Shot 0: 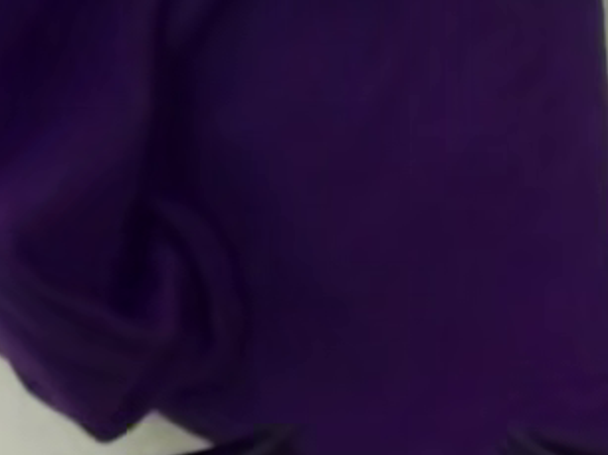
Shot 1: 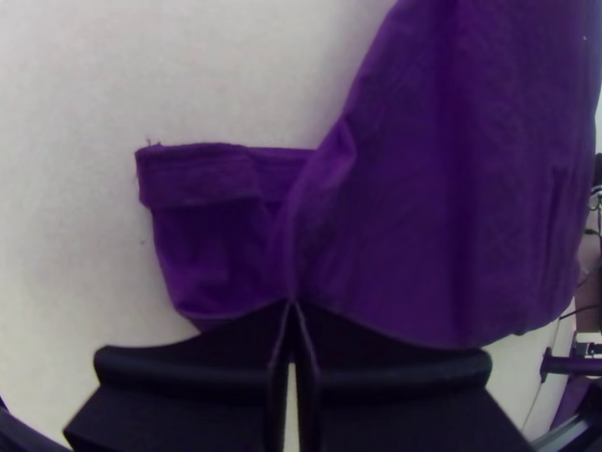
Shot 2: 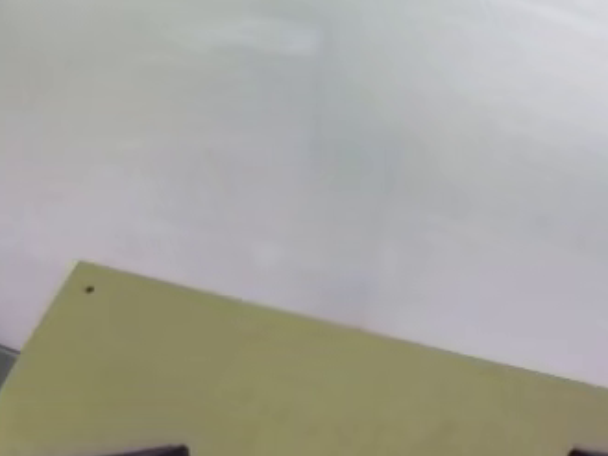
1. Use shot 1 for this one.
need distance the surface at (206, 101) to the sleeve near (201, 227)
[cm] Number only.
6.9
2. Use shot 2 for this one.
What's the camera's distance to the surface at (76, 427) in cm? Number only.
39.0
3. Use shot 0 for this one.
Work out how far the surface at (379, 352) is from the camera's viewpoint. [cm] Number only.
20.3
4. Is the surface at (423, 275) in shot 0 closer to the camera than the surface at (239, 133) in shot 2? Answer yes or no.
Yes.
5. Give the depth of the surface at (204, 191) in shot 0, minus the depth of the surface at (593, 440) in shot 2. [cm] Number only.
-18.8
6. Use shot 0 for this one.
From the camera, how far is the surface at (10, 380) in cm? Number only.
23.5
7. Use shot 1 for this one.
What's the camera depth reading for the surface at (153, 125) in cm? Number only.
11.9
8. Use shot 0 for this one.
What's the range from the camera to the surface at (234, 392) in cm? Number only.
21.3
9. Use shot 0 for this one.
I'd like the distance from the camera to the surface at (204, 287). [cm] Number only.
20.8
